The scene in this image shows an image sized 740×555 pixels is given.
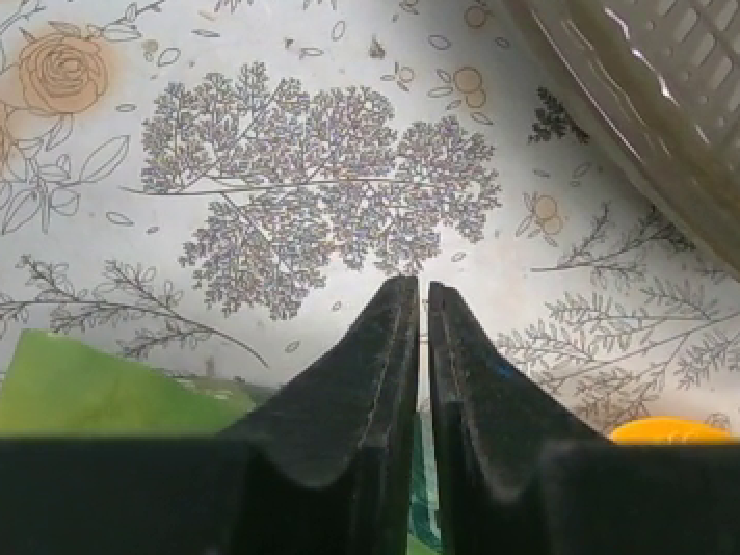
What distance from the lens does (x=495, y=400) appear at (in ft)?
0.302

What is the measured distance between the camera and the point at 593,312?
1.094 ft

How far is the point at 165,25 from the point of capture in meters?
0.273

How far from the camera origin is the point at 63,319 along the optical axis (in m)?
0.281

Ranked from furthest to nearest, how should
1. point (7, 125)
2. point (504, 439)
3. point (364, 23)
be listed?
point (364, 23), point (7, 125), point (504, 439)

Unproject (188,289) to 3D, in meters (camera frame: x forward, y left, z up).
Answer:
(0.290, 0.063, -0.004)

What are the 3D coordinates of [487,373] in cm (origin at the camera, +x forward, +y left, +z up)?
(10.1, -1.5, -1.2)

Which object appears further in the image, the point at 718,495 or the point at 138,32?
the point at 138,32

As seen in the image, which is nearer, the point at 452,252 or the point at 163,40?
the point at 163,40

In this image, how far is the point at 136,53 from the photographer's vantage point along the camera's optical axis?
27.3 centimetres

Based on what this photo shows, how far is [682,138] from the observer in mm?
244

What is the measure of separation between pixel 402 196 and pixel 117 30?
114mm

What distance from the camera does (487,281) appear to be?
319 mm

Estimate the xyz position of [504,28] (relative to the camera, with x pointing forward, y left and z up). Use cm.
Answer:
(30.3, -5.1, 9.6)

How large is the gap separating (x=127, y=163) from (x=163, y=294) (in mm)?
46

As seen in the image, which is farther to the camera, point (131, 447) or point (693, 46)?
point (693, 46)

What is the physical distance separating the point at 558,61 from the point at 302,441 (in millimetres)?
187

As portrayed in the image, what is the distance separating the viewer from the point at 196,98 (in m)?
0.280

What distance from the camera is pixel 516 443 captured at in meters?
0.079

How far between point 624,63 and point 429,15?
8.7cm

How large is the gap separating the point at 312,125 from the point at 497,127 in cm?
7.2

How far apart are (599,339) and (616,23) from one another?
14.7 cm

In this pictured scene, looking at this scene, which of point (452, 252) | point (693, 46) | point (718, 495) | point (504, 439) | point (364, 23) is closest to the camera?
point (718, 495)
